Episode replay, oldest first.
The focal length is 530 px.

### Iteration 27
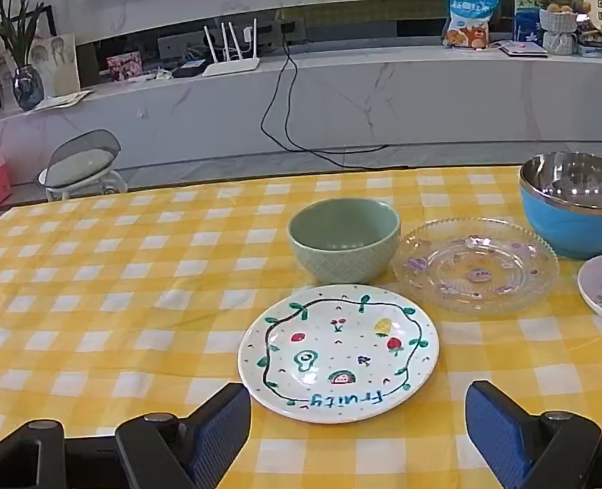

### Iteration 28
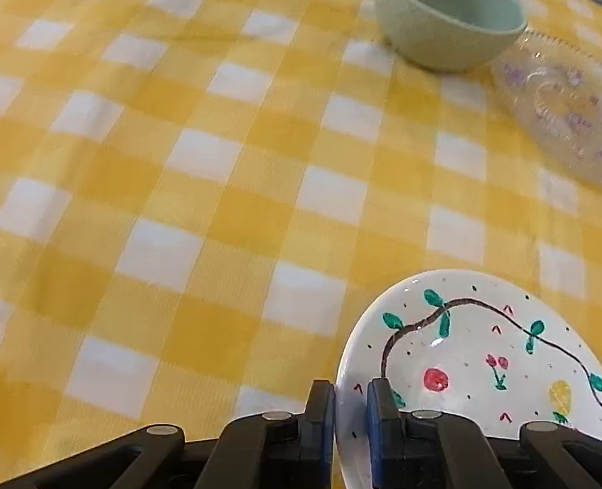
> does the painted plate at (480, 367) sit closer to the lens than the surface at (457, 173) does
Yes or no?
yes
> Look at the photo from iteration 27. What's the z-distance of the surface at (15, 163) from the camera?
2027 mm
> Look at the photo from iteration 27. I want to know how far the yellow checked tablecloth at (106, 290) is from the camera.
515 mm
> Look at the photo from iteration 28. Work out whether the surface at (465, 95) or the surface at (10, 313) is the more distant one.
the surface at (465, 95)
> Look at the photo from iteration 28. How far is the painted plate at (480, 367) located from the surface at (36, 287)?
176 mm
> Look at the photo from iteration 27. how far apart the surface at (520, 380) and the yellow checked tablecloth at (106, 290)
395 mm
